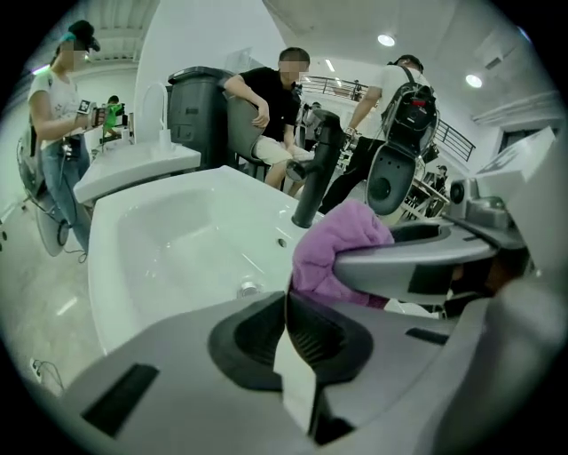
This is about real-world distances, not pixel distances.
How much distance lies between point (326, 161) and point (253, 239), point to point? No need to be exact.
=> 20 centimeters
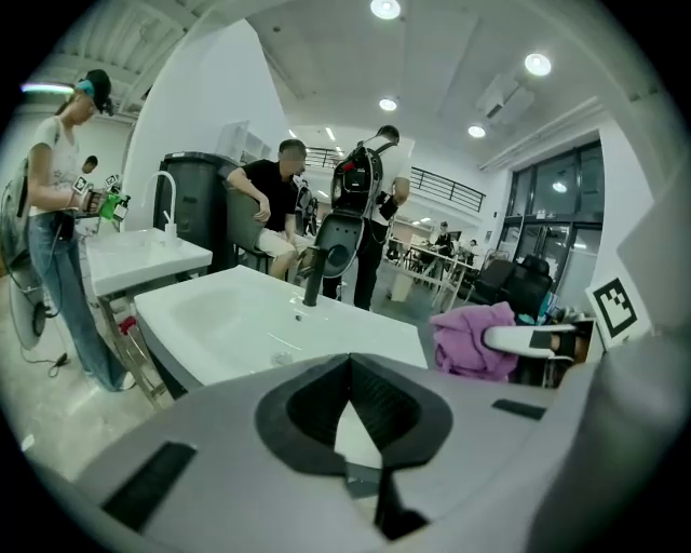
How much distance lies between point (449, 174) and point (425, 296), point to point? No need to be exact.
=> 473 centimeters
